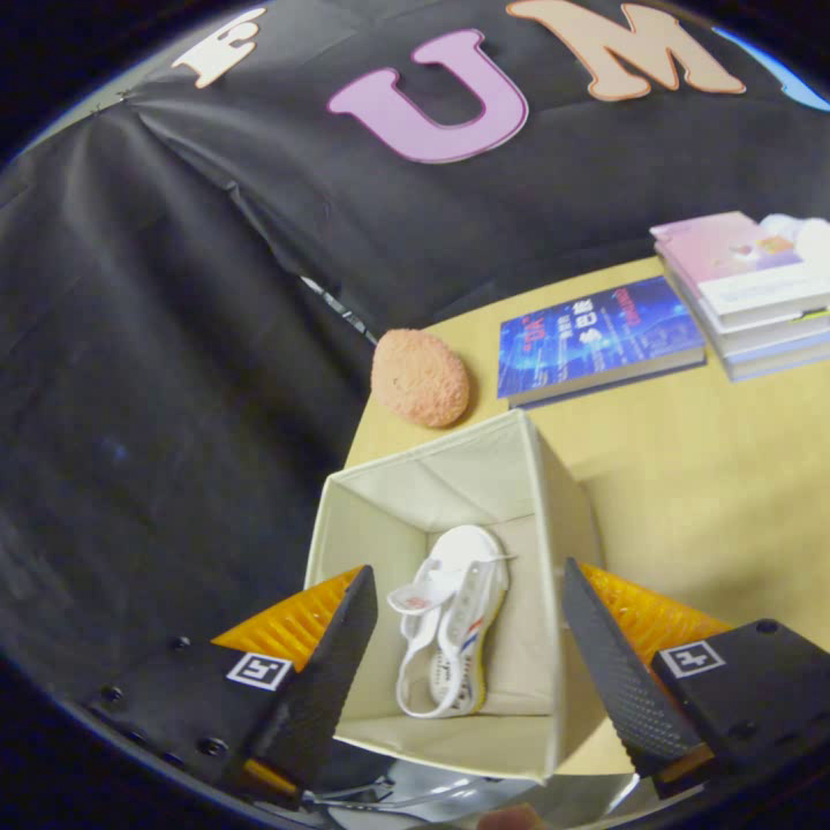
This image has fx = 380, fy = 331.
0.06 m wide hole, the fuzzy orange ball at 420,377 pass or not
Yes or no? no
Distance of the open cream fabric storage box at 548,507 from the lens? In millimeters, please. 200 mm
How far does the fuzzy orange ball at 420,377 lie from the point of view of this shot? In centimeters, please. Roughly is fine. 49 cm
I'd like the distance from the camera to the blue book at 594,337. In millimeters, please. 447 mm
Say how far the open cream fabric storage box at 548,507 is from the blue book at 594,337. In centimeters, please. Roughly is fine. 33 cm
